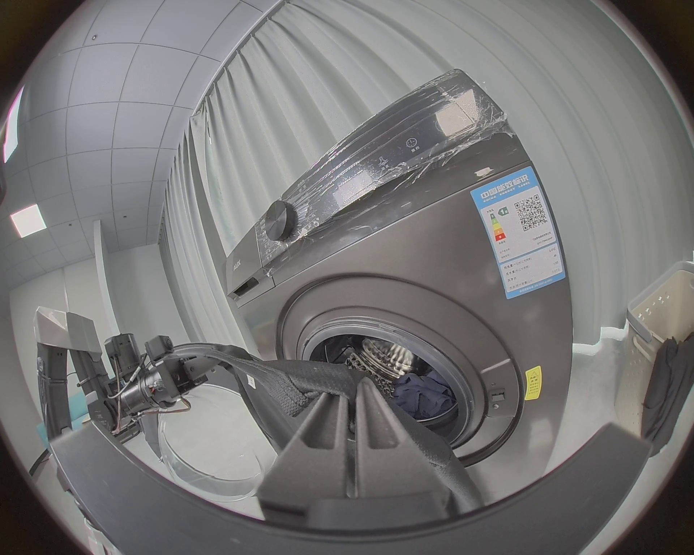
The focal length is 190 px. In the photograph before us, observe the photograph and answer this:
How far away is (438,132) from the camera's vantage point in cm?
13.4

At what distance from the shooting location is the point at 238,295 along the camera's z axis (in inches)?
15.90

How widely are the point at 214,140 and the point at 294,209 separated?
1.765 meters

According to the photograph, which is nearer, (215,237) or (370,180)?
(370,180)

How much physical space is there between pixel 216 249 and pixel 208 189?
0.512m

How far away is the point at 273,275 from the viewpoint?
1.010ft

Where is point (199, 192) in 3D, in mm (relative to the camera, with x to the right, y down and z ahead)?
(-1374, -793, 1384)

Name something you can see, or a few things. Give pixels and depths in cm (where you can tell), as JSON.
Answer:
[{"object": "dark cloth", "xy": [668, 384]}, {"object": "drum", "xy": [376, 357], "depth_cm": 62.7}]

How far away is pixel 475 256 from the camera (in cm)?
15.5

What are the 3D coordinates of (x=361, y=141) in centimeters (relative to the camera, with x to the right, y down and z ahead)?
(1.6, -15.0, 18.0)

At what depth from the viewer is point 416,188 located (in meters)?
0.165

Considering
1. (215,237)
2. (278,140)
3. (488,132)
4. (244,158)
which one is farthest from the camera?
(215,237)

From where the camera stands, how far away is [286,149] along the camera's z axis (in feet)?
2.874

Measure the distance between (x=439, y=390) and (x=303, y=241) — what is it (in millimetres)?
411

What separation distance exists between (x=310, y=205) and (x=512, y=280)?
0.785ft

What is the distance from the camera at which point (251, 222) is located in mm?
1115

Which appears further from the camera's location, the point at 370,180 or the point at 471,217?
the point at 370,180

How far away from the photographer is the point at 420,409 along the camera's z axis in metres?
0.353
